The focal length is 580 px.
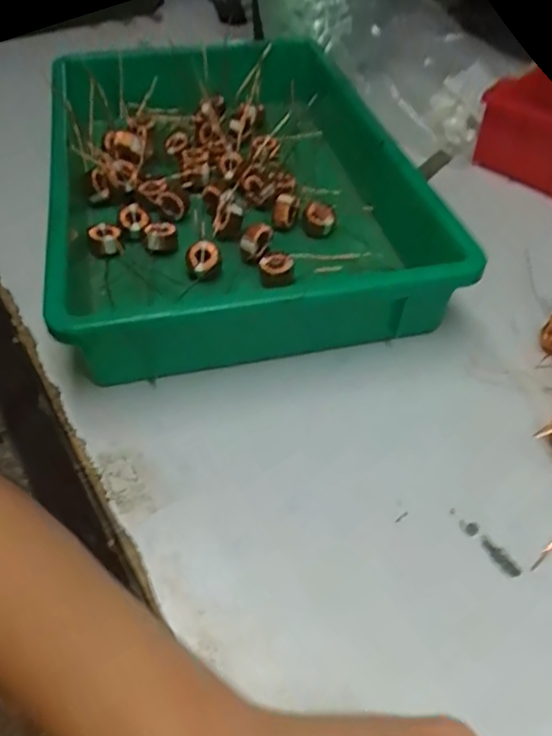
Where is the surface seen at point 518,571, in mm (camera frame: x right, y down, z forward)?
(114, 95, 273)

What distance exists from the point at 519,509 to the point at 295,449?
0.117m

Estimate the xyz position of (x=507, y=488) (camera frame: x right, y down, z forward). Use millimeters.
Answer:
(120, 62, 303)

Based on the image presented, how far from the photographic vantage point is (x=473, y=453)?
31.8cm

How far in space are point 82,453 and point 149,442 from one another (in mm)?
35

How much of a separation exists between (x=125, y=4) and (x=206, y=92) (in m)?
0.273

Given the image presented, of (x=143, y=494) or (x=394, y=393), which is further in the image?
(x=394, y=393)

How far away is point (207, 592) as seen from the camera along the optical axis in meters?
0.263

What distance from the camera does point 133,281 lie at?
1.324 ft

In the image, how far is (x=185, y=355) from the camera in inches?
13.20

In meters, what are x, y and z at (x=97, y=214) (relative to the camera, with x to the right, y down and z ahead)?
(-0.139, -0.120, 0.455)

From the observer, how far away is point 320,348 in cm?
36.4

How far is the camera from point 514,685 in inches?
9.49

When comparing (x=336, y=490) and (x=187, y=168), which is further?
(x=187, y=168)

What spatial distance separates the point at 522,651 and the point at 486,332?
0.187 metres

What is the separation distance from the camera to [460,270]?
331 mm

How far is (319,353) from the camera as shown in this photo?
0.360 meters

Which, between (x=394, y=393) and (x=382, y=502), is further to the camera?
(x=394, y=393)

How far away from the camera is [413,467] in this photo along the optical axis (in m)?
0.309

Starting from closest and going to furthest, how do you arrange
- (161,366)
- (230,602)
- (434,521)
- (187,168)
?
(230,602), (434,521), (161,366), (187,168)

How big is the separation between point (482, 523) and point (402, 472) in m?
0.046

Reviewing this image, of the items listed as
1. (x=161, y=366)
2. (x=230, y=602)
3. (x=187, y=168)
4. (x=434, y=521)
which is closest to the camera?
(x=230, y=602)

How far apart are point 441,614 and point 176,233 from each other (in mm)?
300
